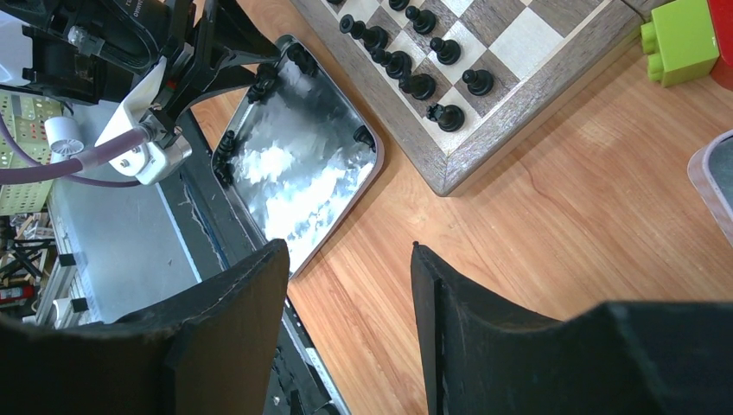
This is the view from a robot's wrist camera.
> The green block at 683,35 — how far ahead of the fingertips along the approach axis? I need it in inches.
3.4 inches.
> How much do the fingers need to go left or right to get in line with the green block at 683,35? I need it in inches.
Right by 6.0 inches.
